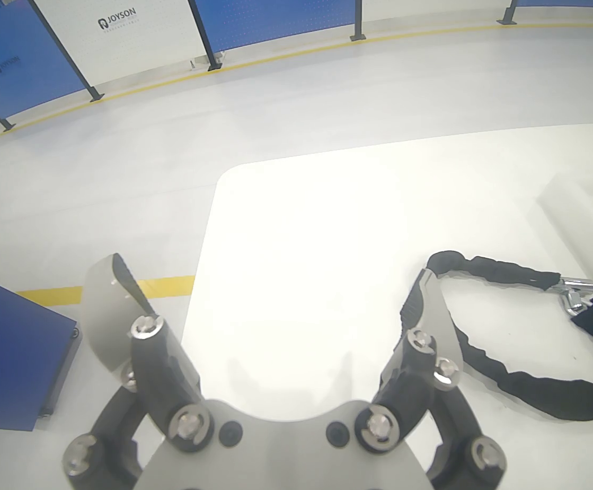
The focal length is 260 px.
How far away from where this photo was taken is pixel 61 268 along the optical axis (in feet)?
4.02

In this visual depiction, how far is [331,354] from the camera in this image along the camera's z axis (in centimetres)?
27.5

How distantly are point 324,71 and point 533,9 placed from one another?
2055 millimetres

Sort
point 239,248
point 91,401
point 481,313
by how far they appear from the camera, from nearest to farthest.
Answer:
1. point 481,313
2. point 239,248
3. point 91,401

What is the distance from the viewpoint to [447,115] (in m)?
1.55

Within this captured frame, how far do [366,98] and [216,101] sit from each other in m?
1.19

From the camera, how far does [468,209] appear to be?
368 millimetres

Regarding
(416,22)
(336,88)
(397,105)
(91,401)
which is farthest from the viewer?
(416,22)

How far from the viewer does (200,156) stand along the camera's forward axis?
162.7cm

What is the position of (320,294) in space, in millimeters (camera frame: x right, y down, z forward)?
(30, 62, 321)

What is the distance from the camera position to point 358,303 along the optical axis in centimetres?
30.7

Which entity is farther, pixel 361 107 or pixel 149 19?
pixel 149 19

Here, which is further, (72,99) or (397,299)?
(72,99)

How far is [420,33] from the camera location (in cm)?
231.3

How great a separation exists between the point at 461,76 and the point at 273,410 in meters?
2.38

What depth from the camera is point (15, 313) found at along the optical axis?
28.61 inches

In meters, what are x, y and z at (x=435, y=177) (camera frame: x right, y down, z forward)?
(0.224, -0.108, 0.414)

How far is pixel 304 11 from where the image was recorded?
2259mm

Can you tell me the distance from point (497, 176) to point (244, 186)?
0.42 meters

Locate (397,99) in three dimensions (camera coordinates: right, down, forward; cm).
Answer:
(66.5, -95.7, 170.6)

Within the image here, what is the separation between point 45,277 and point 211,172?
1.04 meters

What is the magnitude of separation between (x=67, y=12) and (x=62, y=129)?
974 millimetres

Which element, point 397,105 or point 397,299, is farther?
point 397,105
